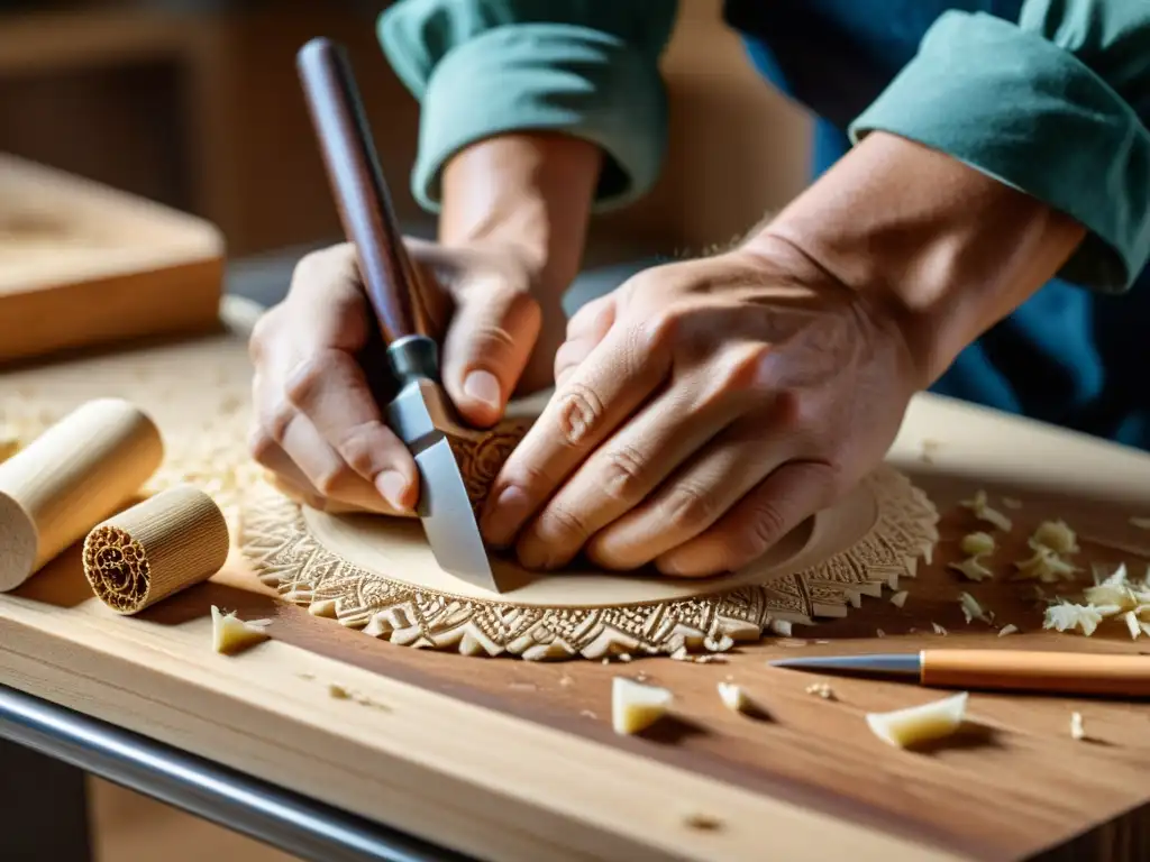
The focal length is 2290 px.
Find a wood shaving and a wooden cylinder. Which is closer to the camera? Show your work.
Wood shaving: pixel (919, 722), depth ~ 61.6 cm
Wooden cylinder: pixel (155, 548), depth ~ 68.1 cm
Comparison: 61.6 < 68.1
Closer: wood shaving
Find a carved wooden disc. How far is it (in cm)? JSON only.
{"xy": [585, 599], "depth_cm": 69.0}
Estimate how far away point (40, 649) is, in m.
0.672
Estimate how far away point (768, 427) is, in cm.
71.0
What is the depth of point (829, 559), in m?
0.722
